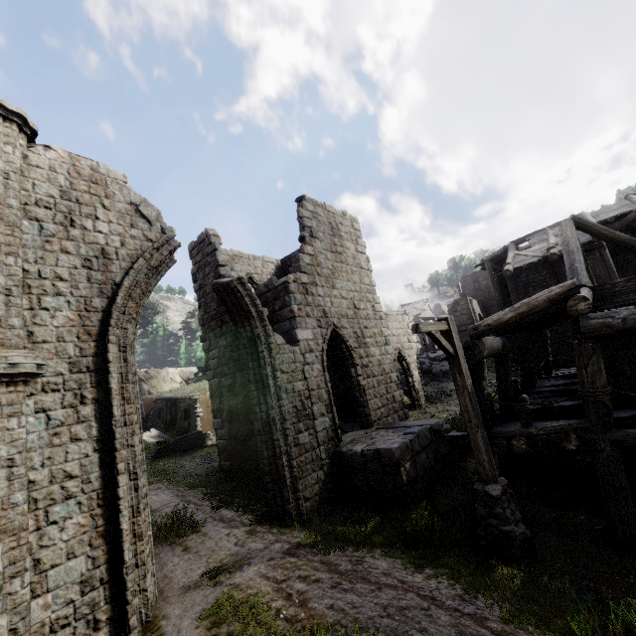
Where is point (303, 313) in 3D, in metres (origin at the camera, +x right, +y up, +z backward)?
(-0.50, 0.16, -11.02)

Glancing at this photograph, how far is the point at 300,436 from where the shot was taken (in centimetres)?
938

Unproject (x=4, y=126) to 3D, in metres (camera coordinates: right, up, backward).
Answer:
(-5.93, 3.62, -6.02)

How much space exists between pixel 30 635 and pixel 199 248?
12.9 meters

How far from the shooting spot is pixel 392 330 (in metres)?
17.9

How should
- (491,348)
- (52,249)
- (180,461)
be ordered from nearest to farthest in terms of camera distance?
(52,249)
(491,348)
(180,461)

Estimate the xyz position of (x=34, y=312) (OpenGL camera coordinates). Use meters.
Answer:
(-5.07, 0.10, -5.68)

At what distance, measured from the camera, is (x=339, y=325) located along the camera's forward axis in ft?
40.6

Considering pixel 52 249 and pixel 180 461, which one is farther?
pixel 180 461

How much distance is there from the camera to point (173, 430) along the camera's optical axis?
23406mm

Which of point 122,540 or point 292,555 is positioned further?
point 292,555

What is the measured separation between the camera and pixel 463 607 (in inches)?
194

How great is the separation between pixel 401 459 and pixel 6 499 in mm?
8055

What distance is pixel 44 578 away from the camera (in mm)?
4859

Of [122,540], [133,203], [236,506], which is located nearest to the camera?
[122,540]

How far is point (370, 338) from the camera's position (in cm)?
1377

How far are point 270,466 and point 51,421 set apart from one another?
505 centimetres

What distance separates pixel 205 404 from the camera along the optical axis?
19.8m

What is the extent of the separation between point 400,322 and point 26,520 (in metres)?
17.2

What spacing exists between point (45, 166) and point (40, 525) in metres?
6.61

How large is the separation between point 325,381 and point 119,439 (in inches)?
249

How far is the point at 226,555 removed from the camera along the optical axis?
7.22 meters
